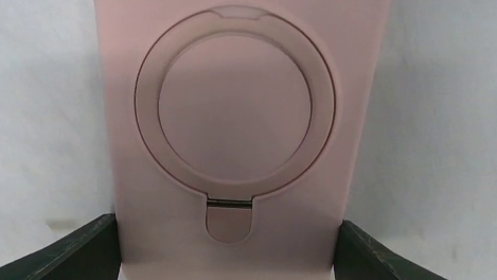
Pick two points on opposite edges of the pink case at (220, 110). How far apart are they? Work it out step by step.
True size ≈ 7.0 cm
Opposite edges: (107, 110), (365, 110)
Size in pixels = 365 - 107 = 258 px
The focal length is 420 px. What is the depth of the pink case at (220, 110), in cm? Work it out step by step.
Distance from the camera = focal length × true size / size in pixels = 420 × 7.0 / 258 = 11.4 cm
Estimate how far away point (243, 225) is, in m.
0.132
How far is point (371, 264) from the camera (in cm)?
10.3
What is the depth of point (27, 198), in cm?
14.6
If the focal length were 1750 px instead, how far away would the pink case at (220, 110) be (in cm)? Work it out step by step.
Distance from the camera = focal length × true size / size in pixels = 1750 × 7.0 / 258 = 47.5 cm
